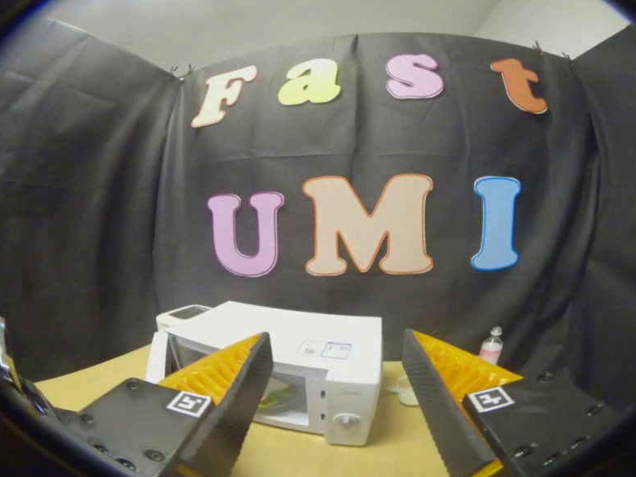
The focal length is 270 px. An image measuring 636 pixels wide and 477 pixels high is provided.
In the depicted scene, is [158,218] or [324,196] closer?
[324,196]

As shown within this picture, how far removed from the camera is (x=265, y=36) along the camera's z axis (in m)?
0.859

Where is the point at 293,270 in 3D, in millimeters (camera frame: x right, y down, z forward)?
(-76, 114, 805)

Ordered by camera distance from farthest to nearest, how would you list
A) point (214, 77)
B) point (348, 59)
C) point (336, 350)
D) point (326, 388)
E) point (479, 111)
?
point (214, 77) > point (348, 59) > point (479, 111) > point (336, 350) > point (326, 388)

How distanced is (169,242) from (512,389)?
1.107 m

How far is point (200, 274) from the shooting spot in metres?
0.909

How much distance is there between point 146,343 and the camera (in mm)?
844

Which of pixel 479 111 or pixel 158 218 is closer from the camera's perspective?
pixel 479 111

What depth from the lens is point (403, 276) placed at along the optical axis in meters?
0.722

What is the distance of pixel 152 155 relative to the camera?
901 mm

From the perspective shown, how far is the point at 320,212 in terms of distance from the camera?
0.772m

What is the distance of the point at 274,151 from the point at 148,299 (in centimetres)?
84.4

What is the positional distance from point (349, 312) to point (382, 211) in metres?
0.364

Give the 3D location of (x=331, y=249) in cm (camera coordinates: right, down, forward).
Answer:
(4.1, 3.7, 77.0)

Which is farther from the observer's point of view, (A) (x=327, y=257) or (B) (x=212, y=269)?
(B) (x=212, y=269)

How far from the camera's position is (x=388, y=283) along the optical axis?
735 millimetres

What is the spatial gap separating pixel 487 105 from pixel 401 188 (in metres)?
0.440

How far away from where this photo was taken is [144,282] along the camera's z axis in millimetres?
892

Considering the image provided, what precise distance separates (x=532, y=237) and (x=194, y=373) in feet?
2.826

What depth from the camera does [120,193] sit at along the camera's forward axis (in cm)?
78.6

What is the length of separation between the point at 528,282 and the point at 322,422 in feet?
2.364

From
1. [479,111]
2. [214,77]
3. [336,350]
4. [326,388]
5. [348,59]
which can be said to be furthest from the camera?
[214,77]

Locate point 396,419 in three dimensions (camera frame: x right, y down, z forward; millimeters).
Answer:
(173, 494, 458)
